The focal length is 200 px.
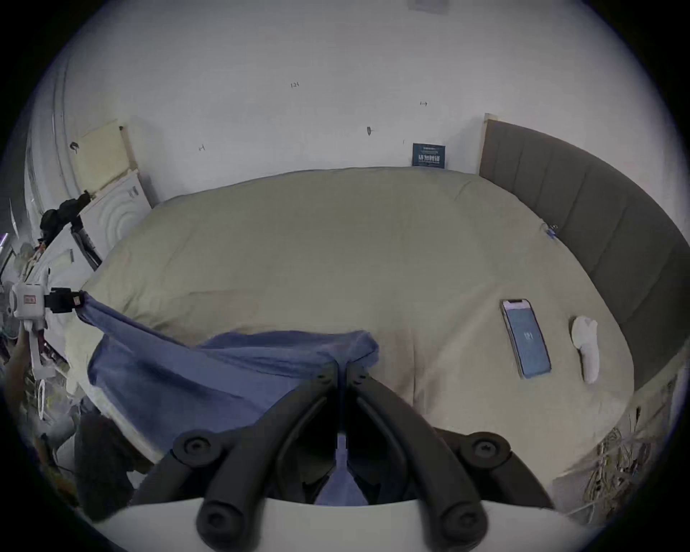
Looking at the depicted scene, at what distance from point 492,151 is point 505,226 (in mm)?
534

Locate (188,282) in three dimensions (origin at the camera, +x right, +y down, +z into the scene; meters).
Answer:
(-0.365, 0.014, 0.384)

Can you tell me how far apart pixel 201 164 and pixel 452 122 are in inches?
56.71

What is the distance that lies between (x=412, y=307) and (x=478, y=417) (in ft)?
0.633

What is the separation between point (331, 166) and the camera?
3.189 feet

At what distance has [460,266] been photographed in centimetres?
36.1

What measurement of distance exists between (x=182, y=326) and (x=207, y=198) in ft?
2.705

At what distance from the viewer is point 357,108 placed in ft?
2.483

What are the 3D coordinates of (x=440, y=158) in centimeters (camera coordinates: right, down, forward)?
(50.1, -62.2, 88.5)

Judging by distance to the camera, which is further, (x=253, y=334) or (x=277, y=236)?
(x=277, y=236)

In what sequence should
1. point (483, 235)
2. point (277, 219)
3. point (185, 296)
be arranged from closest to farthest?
point (185, 296), point (483, 235), point (277, 219)

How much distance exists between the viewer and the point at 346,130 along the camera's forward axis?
2.755ft

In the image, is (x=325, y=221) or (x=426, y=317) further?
(x=325, y=221)

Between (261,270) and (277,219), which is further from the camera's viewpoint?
(277,219)

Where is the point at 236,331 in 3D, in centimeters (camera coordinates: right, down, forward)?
(-17.7, 9.0, 29.7)

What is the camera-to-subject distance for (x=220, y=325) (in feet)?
0.996

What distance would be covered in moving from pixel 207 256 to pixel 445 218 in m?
0.632

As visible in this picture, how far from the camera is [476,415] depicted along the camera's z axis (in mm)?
183

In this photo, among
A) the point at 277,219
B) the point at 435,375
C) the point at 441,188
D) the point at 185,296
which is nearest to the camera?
the point at 435,375

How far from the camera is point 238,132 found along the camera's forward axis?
82.7 centimetres

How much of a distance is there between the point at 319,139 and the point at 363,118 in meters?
0.241

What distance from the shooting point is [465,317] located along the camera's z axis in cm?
28.5

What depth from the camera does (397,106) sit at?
733mm
